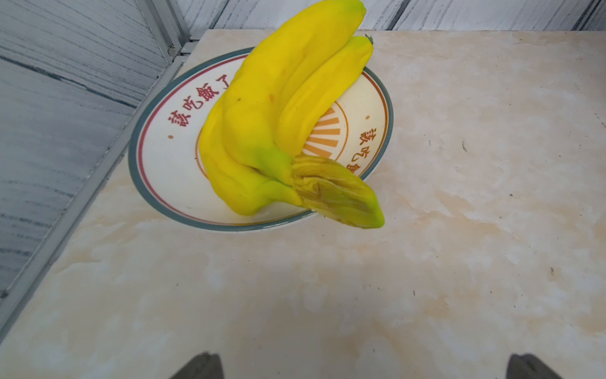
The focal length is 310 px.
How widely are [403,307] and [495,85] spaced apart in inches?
8.97

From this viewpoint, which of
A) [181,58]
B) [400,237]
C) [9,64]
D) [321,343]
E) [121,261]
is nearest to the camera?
[321,343]

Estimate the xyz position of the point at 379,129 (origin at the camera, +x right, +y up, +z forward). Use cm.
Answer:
(6.1, 4.3, 23.1)

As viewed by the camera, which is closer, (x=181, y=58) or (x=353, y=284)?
(x=353, y=284)

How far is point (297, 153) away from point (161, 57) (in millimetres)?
293

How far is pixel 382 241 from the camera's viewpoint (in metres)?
0.198

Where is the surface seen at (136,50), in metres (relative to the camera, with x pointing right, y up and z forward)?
(-0.184, 0.148, 0.389)

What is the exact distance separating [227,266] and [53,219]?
0.201 metres

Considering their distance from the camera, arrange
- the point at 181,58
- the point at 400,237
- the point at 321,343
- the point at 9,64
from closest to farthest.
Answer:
the point at 321,343 → the point at 400,237 → the point at 9,64 → the point at 181,58

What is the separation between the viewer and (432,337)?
0.525 ft

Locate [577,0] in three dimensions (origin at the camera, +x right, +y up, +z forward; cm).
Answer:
(31.1, 20.2, 30.1)

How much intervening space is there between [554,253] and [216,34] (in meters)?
0.400

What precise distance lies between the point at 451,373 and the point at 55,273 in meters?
0.244

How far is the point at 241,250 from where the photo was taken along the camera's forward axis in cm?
21.1

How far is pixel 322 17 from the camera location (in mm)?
221

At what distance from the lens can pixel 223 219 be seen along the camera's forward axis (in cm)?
20.8

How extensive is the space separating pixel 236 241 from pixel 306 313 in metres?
0.067

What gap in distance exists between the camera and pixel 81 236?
237mm

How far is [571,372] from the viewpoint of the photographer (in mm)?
137

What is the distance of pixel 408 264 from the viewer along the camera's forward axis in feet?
0.609

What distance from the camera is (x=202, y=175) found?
245mm

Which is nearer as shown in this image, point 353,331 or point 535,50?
point 353,331
